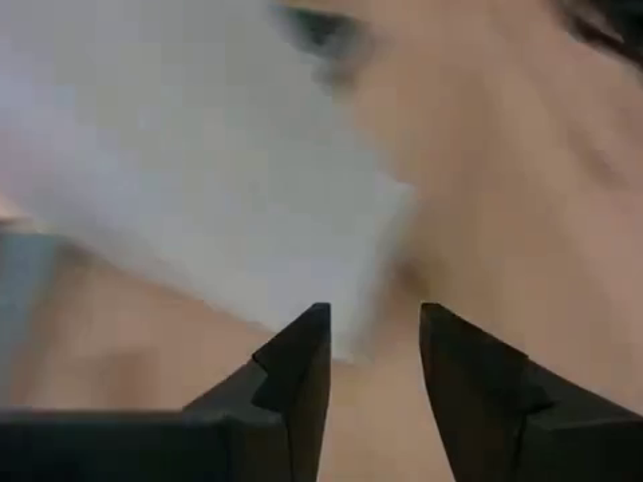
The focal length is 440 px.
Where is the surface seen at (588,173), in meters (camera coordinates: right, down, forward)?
(0.185, -0.047, 0.292)

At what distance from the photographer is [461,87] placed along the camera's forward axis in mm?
346

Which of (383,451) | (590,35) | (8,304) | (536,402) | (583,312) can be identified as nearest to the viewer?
(536,402)

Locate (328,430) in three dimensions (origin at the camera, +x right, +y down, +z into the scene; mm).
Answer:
(4, 103, 234)

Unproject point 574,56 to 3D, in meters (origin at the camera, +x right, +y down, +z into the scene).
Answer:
(0.208, -0.152, 0.349)

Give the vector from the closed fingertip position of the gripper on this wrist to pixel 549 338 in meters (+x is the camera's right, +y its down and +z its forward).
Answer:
(0.117, 0.035, 0.133)

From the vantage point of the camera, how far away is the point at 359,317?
0.263 meters

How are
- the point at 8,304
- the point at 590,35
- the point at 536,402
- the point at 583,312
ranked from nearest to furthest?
the point at 536,402 → the point at 583,312 → the point at 8,304 → the point at 590,35

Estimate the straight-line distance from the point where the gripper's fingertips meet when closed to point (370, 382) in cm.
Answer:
14.8

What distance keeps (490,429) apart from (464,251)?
0.220 m

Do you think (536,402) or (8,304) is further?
(8,304)

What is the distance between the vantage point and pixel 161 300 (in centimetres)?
28.8

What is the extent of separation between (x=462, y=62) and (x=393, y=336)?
24.5 centimetres

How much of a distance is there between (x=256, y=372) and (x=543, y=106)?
1.107 ft

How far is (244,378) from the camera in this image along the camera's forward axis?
0.068 m

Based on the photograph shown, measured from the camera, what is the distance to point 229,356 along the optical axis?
0.263 m

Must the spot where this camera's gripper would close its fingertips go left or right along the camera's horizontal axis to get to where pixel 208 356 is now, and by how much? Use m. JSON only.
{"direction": "left", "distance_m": 0.082}

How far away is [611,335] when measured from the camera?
238 mm

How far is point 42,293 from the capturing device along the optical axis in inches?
11.96

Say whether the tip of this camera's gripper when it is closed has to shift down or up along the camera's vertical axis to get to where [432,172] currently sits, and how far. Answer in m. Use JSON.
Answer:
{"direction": "up", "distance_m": 0.070}

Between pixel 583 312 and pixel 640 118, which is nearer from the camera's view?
pixel 583 312

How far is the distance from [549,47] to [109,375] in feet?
1.361

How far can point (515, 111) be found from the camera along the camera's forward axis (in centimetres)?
32.7

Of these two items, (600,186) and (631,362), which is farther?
(600,186)

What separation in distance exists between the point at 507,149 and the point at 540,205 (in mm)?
52

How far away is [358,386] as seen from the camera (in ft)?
0.799

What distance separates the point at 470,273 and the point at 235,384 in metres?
0.228
